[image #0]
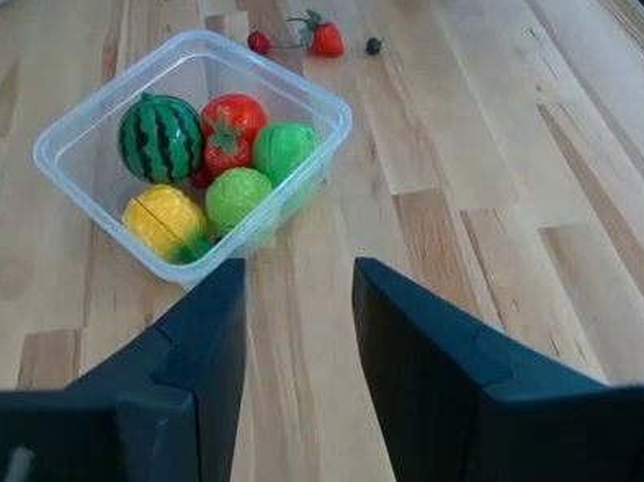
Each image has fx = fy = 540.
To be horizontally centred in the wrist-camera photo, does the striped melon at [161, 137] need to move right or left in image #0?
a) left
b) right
b)
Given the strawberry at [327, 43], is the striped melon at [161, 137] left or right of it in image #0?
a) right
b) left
b)
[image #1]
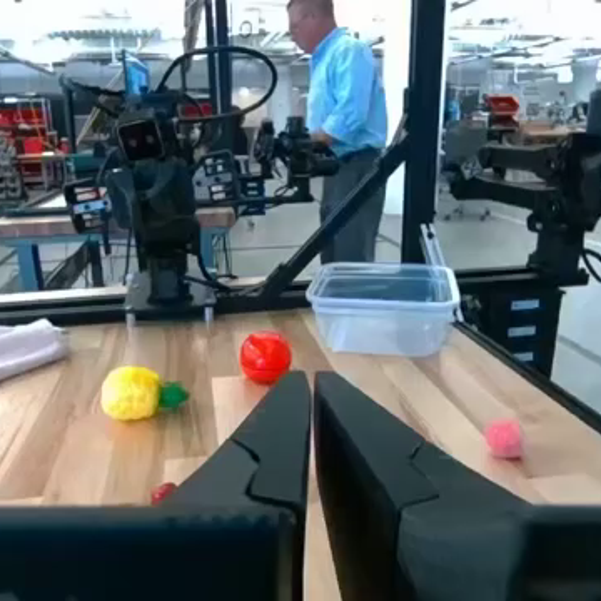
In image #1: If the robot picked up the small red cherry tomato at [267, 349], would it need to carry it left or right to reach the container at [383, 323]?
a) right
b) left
a)
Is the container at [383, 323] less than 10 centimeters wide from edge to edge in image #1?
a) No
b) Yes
a)
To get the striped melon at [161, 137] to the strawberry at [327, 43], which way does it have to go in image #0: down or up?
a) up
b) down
a)
